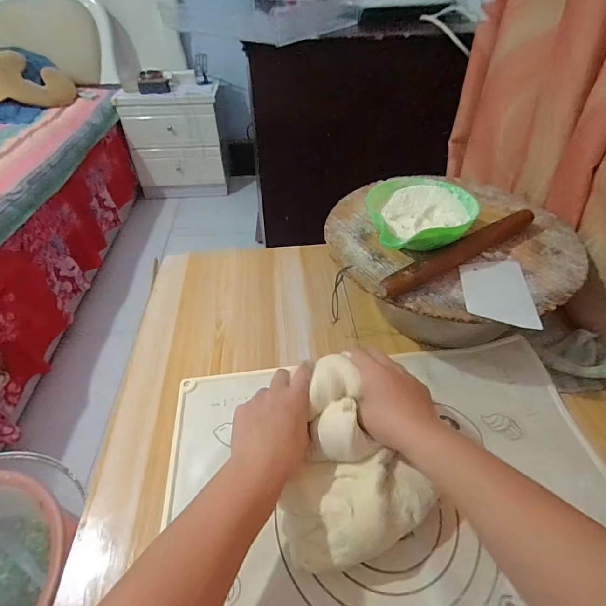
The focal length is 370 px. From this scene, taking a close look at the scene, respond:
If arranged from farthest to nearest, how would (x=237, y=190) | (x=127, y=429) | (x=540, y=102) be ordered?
(x=237, y=190), (x=540, y=102), (x=127, y=429)

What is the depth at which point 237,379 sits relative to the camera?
0.535 metres

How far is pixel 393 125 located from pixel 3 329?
1148 millimetres

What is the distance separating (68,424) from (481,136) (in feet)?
4.768

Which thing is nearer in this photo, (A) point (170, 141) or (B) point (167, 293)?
(B) point (167, 293)

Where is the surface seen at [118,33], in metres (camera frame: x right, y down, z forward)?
(-0.895, -1.303, 1.814)

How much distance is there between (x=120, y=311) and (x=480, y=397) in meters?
1.291

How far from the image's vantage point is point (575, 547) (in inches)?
10.27

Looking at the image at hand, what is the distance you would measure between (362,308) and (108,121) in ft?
5.386

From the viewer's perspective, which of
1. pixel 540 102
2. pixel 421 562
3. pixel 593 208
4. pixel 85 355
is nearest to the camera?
pixel 421 562

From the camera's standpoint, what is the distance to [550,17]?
1.852 ft

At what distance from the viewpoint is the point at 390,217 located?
1.712 feet

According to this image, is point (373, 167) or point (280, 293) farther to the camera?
point (373, 167)

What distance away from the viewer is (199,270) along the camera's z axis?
721 mm

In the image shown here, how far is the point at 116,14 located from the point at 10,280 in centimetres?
153.4

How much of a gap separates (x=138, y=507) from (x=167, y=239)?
1.521 m

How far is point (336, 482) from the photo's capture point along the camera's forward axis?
375mm

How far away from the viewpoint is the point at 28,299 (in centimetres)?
113.5

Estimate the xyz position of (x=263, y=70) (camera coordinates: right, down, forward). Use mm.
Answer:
(-97, -563, 908)

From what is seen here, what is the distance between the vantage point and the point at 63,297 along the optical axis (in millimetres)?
1269

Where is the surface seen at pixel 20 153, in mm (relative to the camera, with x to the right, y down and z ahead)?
(-935, -496, 1241)

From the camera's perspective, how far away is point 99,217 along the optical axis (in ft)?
5.135

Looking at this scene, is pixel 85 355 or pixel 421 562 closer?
pixel 421 562
